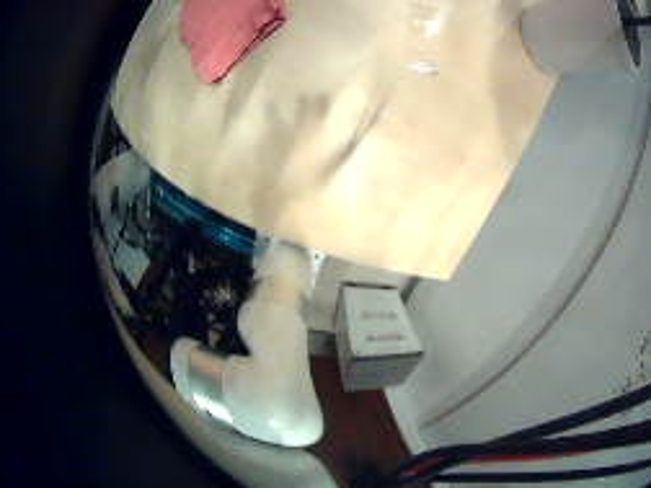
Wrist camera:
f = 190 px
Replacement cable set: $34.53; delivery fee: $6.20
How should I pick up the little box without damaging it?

Grip it gently by two opposite sides so that it doesn't get crushed.

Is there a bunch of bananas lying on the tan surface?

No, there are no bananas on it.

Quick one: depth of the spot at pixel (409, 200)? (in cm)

The depth is 30.5cm.

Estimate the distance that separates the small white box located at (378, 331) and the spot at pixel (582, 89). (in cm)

Straight line: 166.9cm.

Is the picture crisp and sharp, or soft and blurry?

It looks soft and blurry, with little fine detail.

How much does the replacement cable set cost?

$34.53

